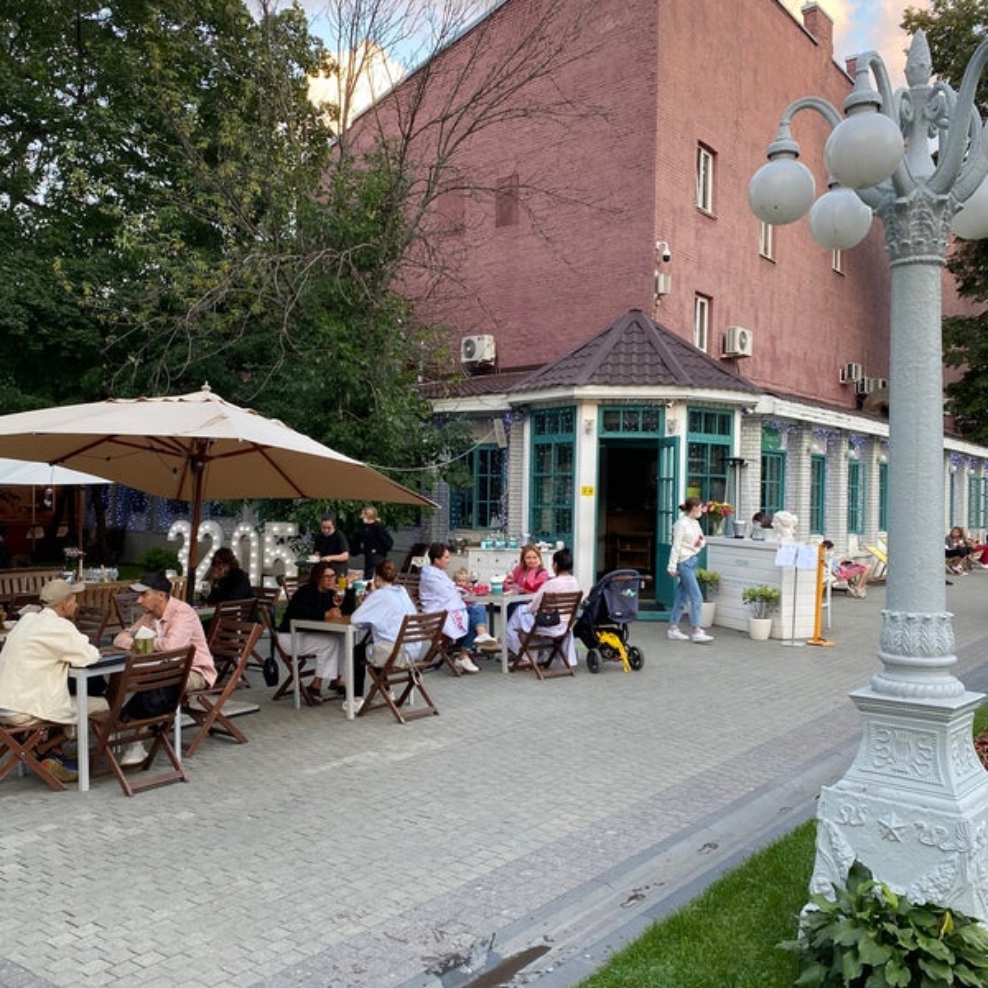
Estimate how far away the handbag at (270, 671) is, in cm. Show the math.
Opposite edges: (271, 656), (271, 687)
Real size ~ 30.8 cm
Apparent size = 687 - 656 = 31 px
Focal length ~ 950 px
Distance from the camera = focal length * real size / apparent size = 950 * 30.8 / 31 = 943.9 cm
